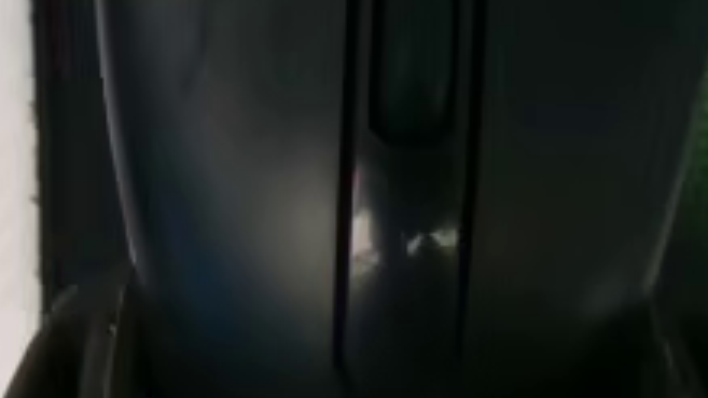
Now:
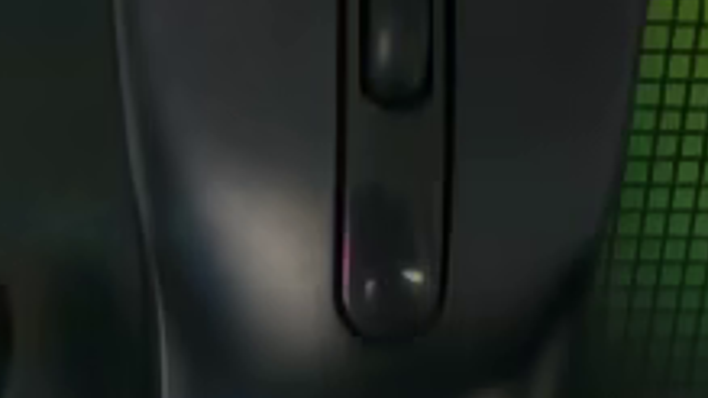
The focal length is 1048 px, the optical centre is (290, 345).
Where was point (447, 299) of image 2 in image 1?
moved
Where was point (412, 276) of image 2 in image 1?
moved
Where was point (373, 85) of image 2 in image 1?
moved
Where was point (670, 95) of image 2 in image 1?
out of view
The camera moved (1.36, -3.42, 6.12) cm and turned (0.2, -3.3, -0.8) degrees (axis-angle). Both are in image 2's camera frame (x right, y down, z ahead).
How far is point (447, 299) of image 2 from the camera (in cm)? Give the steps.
Match in image 1: it moved, so can't triangulate
Depth ≈ 10.8 cm
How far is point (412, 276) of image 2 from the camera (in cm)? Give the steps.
Match in image 1: it moved, so can't triangulate
Depth ≈ 10.6 cm
